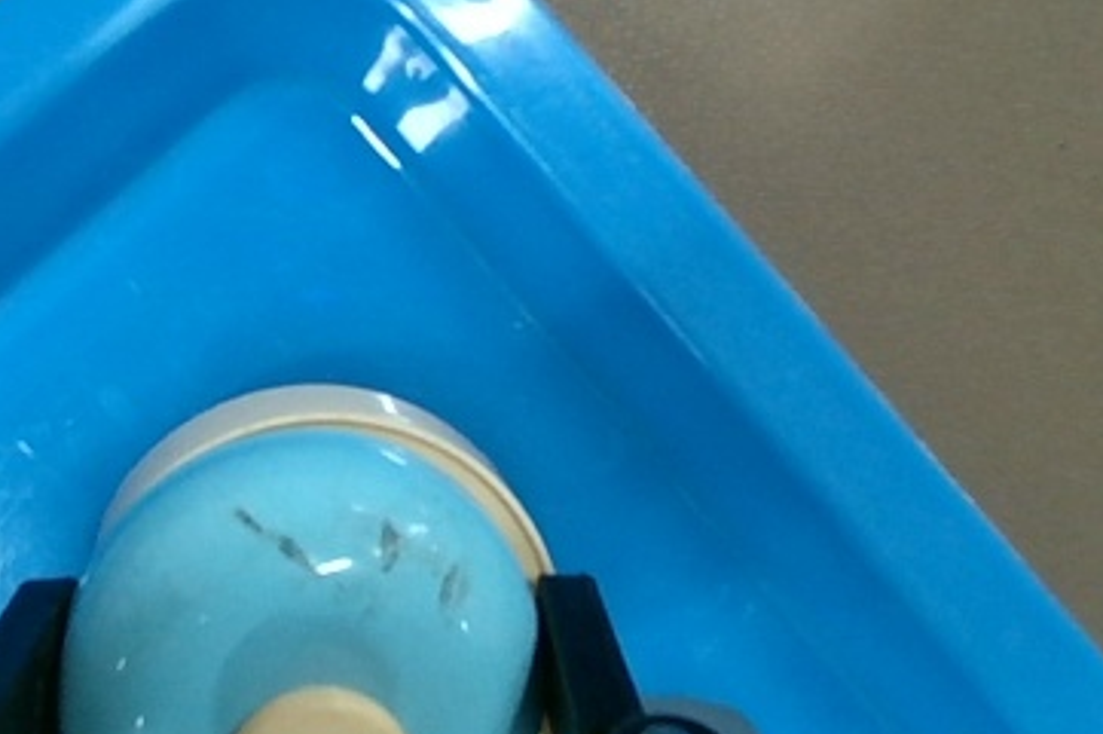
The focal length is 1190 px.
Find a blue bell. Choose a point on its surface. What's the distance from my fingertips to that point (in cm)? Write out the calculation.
Where the fingertips would meet: at (304, 628), depth ~ 16.4 cm
Blue bell: at (300, 607), depth ~ 13.3 cm
Forward = object depth - fingertip depth = 13.3 - 16.4 = -3.1 cm
Right of the fingertips ~ 0.2 cm
Down from the fingertips ~ -1.3 cm
Distance = sqrt(forward**2 + right**2 + down**2) = sqrt((-3.1)**2 + 0.2**2 + (-1.3)**2) = 3.4 cm
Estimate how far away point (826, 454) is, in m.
0.146
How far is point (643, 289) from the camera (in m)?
0.146
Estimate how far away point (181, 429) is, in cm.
16.0
